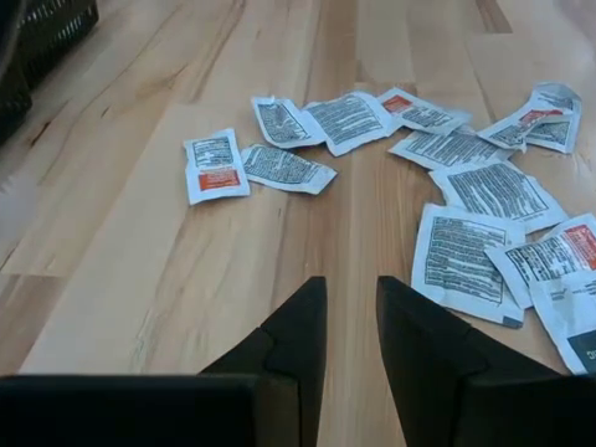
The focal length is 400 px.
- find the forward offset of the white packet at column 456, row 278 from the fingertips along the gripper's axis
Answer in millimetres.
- Around 63 millimetres to go.
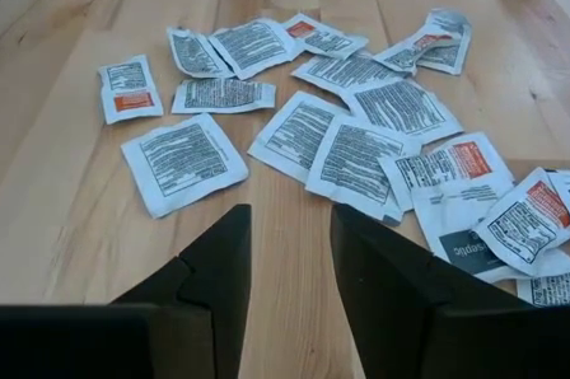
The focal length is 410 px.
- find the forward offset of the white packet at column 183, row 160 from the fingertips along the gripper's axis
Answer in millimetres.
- Around 104 millimetres to go.
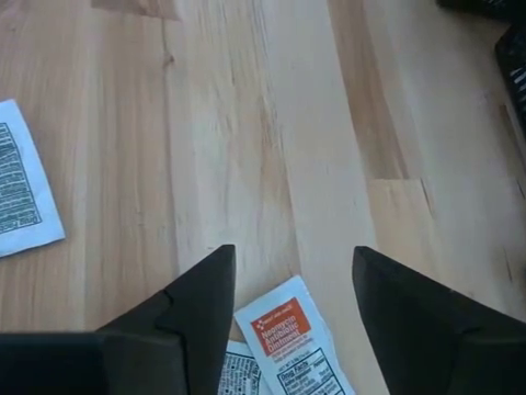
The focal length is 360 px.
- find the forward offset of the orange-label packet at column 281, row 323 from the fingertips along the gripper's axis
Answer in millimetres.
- Around 22 millimetres to go.
